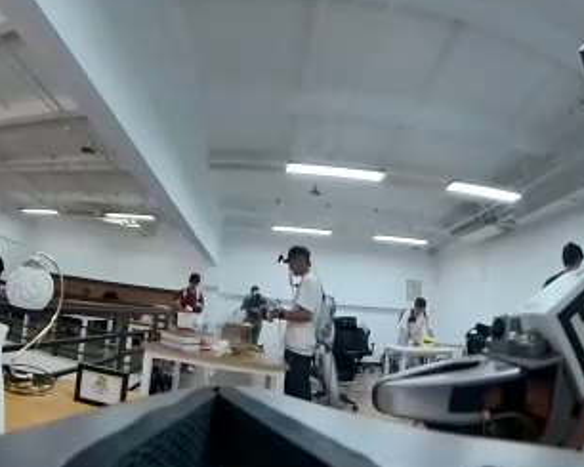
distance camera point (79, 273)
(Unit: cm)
Close to 453.7cm.
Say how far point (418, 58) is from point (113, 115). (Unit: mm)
2790mm or so.
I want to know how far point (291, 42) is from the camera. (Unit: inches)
Roughly 98.4in.
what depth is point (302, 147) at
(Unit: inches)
Around 159.3in.
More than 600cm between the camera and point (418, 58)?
Nope
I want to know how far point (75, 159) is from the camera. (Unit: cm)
I'd say 365.9cm.
